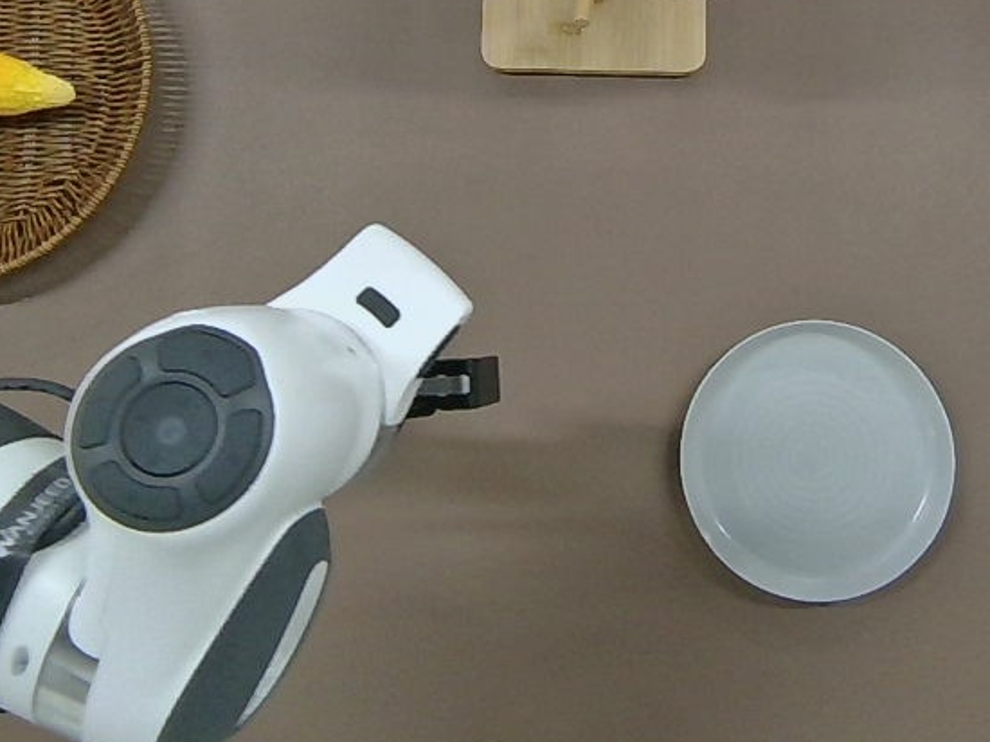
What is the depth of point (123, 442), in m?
0.420
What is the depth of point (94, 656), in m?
0.441
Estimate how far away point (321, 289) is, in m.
0.571
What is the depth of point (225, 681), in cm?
45.4
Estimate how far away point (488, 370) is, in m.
0.713
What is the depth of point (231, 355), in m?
0.434
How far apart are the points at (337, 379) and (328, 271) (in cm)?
9.6
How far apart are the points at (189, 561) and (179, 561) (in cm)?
0.4
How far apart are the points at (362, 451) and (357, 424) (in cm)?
2.0
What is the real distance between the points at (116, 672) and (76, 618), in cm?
2.4
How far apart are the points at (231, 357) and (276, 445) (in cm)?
3.4
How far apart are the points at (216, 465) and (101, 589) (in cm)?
6.4
